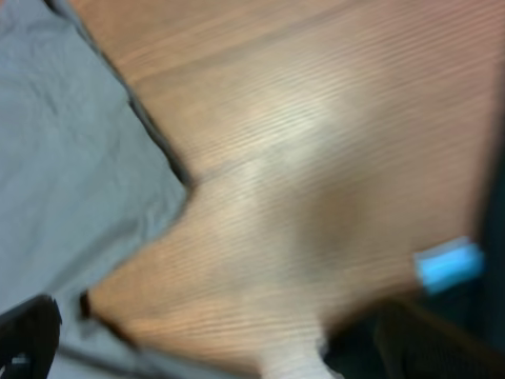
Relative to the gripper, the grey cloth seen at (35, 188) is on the left.
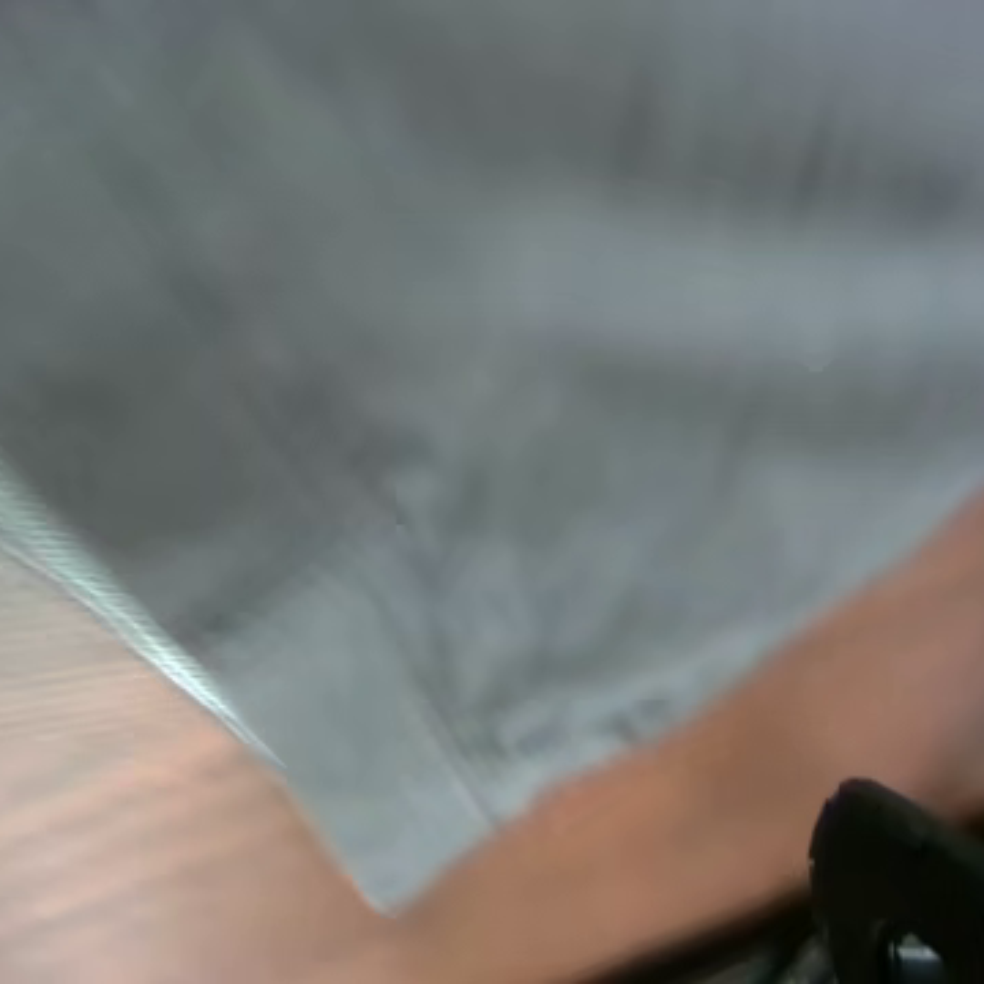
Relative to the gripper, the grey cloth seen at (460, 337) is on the right.
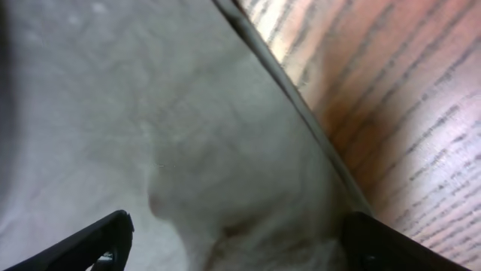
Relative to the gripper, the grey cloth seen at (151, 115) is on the left.
